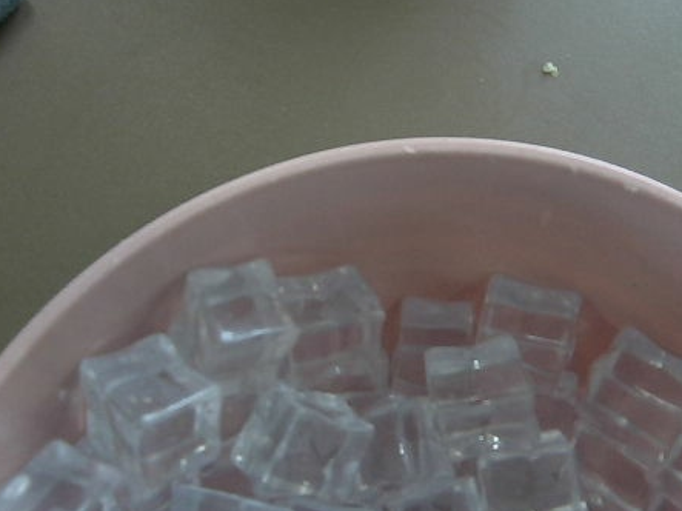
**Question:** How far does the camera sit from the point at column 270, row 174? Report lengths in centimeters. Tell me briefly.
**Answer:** The camera is 14.7 cm from the point at column 270, row 174.

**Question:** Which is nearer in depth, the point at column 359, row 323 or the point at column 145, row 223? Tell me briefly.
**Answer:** I'd say the point at column 359, row 323.

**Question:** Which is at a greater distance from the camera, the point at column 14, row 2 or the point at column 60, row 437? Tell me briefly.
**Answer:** That's the point at column 14, row 2.

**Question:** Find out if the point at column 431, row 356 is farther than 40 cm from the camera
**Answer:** no

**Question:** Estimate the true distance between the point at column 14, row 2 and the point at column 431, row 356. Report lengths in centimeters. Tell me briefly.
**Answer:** Estimated: 19.9 cm.

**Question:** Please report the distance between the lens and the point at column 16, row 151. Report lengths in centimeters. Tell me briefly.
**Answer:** 25.0 cm or so.

